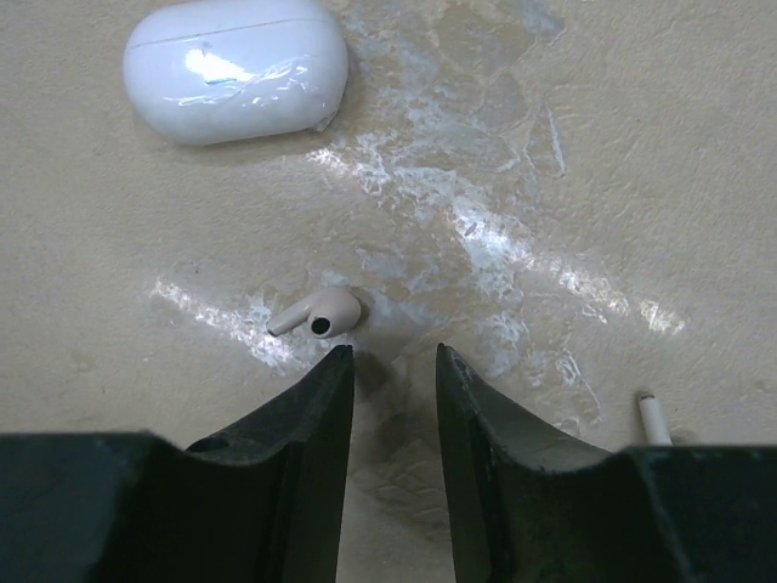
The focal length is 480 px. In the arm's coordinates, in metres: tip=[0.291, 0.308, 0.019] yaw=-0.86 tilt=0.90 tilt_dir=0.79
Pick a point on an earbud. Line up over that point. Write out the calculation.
Earbud: pixel (330, 310)
Spot straight below the gripper: (395, 354)
Error right in the image ≈ -0.018 m
Error up in the image ≈ 0.014 m
Image right, in the arm's axes = (cos(yaw), sin(yaw)) = (cos(-0.86), sin(-0.86)) = (0.652, -0.758)
Image up, in the arm's axes = (-sin(yaw), cos(yaw)) = (0.758, 0.652)
Move = error right × image right + error up × image up = -0.018 × (0.652, -0.758) + 0.014 × (0.758, 0.652) = (-0.001, 0.023) m
Target = tip + move = (0.291, 0.308) + (-0.001, 0.023) = (0.290, 0.331) m
Distance to move = √((-0.001)² + 0.023²) = 0.023 m
Lined up already (within 0.02 m)? 0.023 ≥ 0.02, so no
